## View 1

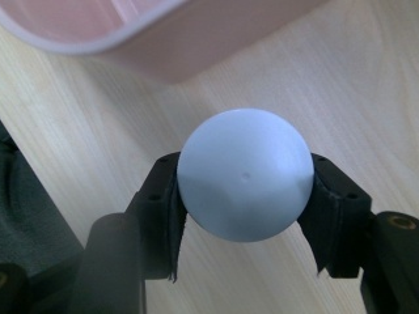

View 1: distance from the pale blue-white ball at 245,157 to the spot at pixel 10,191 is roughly 31.3cm
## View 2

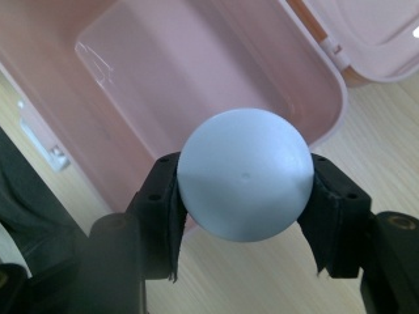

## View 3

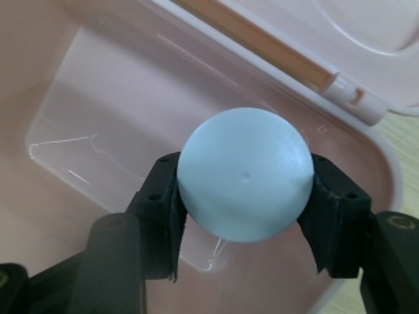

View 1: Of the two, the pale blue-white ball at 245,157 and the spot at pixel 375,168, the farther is the spot at pixel 375,168.
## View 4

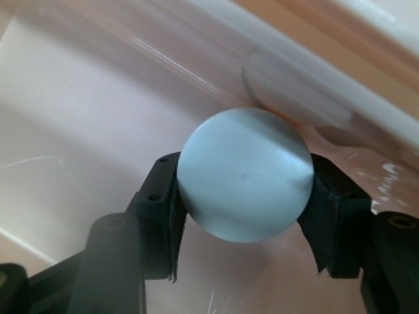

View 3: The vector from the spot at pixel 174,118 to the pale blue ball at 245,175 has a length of 15.2cm.
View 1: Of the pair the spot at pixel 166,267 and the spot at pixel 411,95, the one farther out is the spot at pixel 411,95.
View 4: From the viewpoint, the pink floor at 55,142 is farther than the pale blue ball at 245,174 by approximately 8.7cm.
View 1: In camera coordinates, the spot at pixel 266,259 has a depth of 21.4cm.
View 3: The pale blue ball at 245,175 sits 8.4cm from the camera.
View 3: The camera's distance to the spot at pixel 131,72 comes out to 22.4cm.
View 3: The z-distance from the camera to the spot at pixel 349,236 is 7.3cm.
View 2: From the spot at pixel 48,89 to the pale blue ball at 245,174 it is 18.7cm.
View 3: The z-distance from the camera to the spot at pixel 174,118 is 22.6cm.
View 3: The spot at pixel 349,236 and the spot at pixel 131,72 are 20.0cm apart.
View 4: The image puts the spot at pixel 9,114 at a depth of 17.0cm.
